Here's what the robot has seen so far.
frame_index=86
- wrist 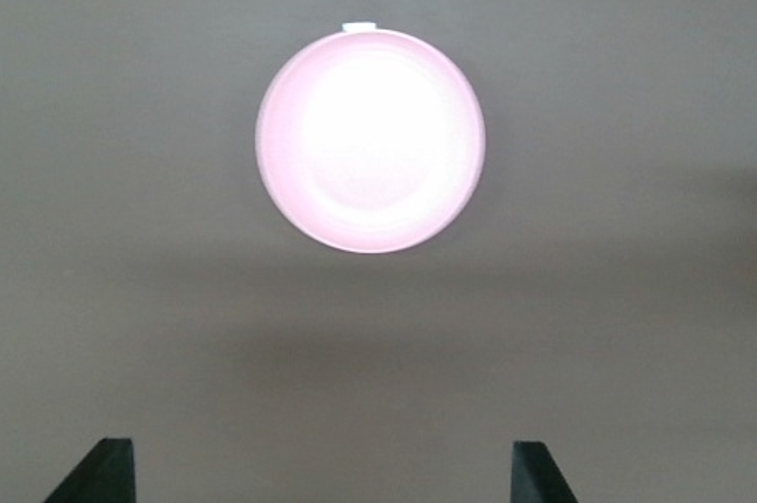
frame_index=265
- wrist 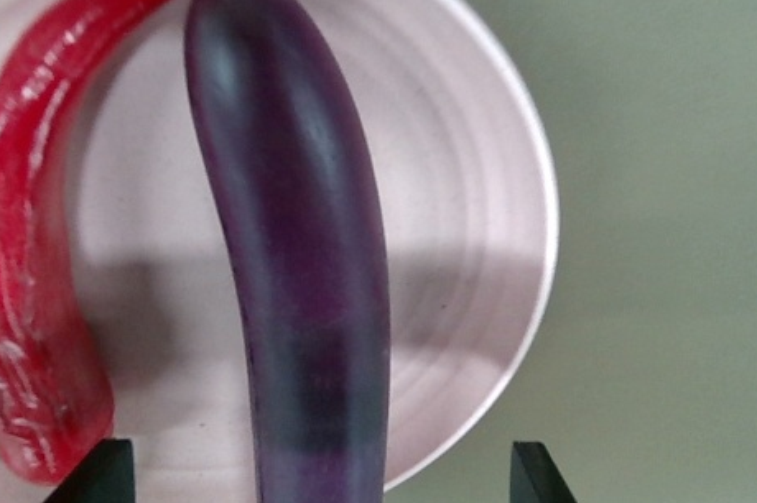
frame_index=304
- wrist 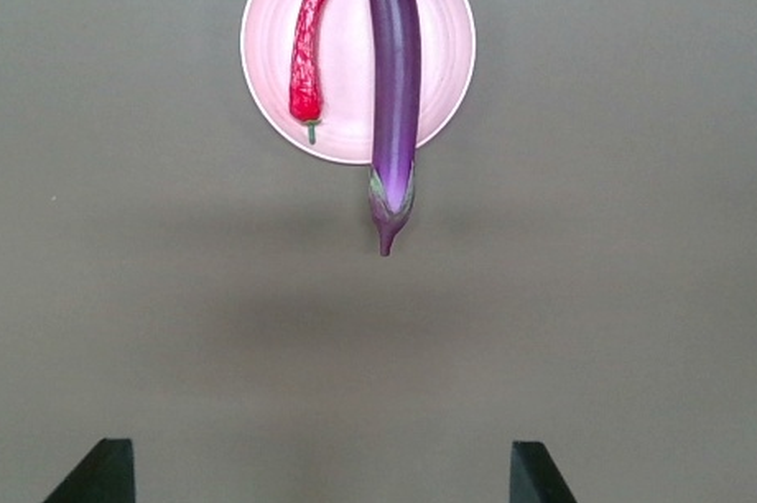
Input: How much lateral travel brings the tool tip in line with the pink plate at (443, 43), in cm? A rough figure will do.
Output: 8 cm right
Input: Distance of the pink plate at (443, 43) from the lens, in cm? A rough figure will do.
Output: about 55 cm
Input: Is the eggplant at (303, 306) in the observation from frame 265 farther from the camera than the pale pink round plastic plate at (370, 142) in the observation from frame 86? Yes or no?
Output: no
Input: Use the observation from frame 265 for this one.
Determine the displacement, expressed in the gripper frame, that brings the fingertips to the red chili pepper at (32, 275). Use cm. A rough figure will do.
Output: 8 cm left, 5 cm up, 0 cm forward
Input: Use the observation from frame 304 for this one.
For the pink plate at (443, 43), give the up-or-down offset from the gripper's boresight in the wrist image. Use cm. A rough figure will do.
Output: 18 cm up
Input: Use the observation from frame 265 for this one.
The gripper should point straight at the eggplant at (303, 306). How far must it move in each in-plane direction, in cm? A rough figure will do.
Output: 0 cm left, 4 cm up
